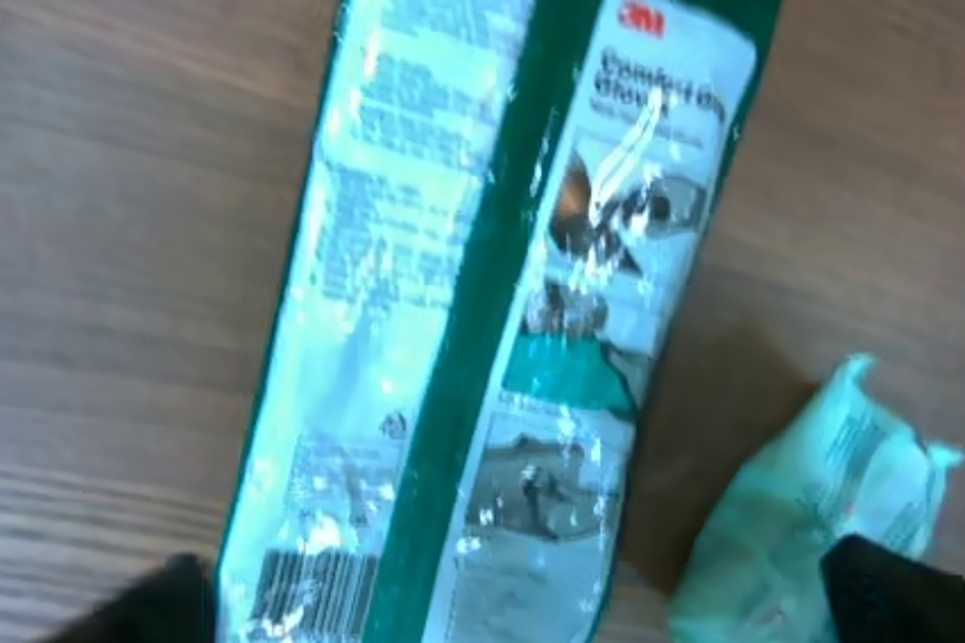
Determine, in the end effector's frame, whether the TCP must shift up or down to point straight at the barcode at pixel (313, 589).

Move the gripper down.

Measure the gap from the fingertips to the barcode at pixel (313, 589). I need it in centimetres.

It's 15.5 cm.

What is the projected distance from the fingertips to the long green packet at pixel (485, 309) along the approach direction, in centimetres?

14.2 cm.

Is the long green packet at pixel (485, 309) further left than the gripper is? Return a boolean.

true

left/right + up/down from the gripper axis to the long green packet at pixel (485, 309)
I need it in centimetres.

It's 1.4 cm left and 2.4 cm down.

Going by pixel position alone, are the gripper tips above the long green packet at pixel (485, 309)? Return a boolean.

False.

